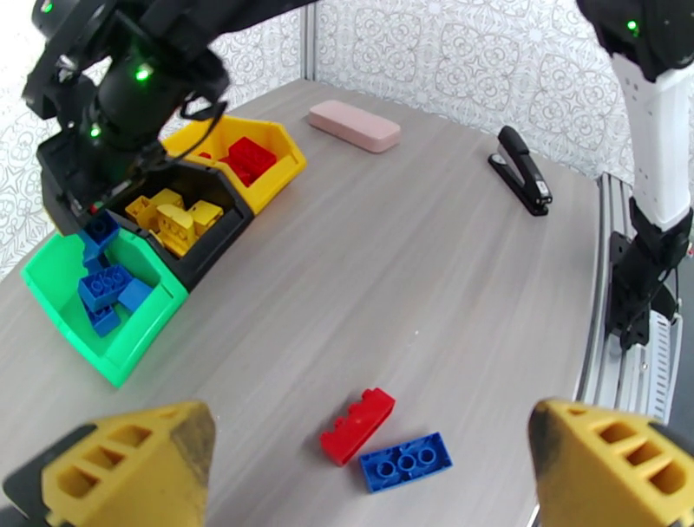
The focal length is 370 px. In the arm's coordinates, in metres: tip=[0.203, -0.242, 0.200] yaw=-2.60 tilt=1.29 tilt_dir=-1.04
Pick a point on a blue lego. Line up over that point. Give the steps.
Blue lego: at (405, 462)
Spot straight below the gripper: (353, 502)
Offset right in the image ≈ 0.038 m
Offset up in the image ≈ 0.031 m
Image right, in the arm's axes = (cos(yaw), sin(yaw)) = (cos(-2.60), sin(-2.60)) = (-0.857, -0.516)
Image up, in the arm's axes = (-sin(yaw), cos(yaw)) = (0.516, -0.857)
Move = offset right * image right + offset up * image up = 0.038 * (-0.857, -0.516) + 0.031 * (0.516, -0.857) = (-0.017, -0.046) m
New position = tip + move = (0.203, -0.242) + (-0.017, -0.046) = (0.186, -0.288) m
Length of the move = sqrt((-0.017)^2 + (-0.046)^2) = 0.049 m
Lined up before moving (within 0.02 m)? 0.049 >= 0.02, so no
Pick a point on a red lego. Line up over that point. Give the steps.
Red lego: at (356, 425)
Spot straight below the gripper: (353, 502)
Offset right in the image ≈ 0.001 m
Offset up in the image ≈ 0.056 m
Image right, in the arm's axes = (cos(yaw), sin(yaw)) = (cos(-2.60), sin(-2.60)) = (-0.857, -0.516)
Image up, in the arm's axes = (-sin(yaw), cos(yaw)) = (0.516, -0.857)
Move = offset right * image right + offset up * image up = 0.001 * (-0.857, -0.516) + 0.056 * (0.516, -0.857) = (0.028, -0.049) m
New position = tip + move = (0.203, -0.242) + (0.028, -0.049) = (0.231, -0.291) m
Length of the move = sqrt(0.028^2 + (-0.049)^2) = 0.056 m
Lined up before moving (within 0.02 m)? 0.056 >= 0.02, so no
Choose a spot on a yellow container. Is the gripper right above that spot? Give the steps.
Yellow container: at (278, 152)
Spot straight below the gripper: (353, 502)
Offset right in the image ≈ -0.109 m
Offset up in the image ≈ 0.393 m
Image right, in the arm's axes = (cos(yaw), sin(yaw)) = (cos(-2.60), sin(-2.60)) = (-0.857, -0.516)
Image up, in the arm's axes = (-sin(yaw), cos(yaw)) = (0.516, -0.857)
Move = offset right * image right + offset up * image up = -0.109 * (-0.857, -0.516) + 0.393 * (0.516, -0.857) = (0.296, -0.281) m
New position = tip + move = (0.203, -0.242) + (0.296, -0.281) = (0.499, -0.523) m
Length of the move = sqrt(0.296^2 + (-0.281)^2) = 0.408 m
Lined up (within 0.02 m)? 0.408 >= 0.02, so no
